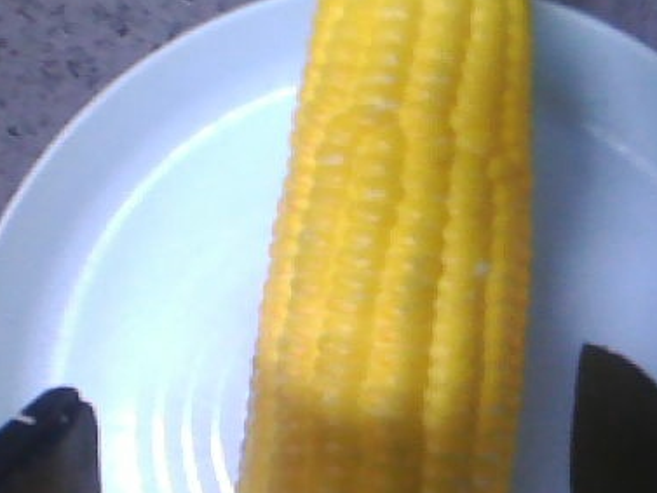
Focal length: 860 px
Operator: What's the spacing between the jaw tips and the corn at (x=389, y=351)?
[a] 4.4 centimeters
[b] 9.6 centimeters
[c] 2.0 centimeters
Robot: c
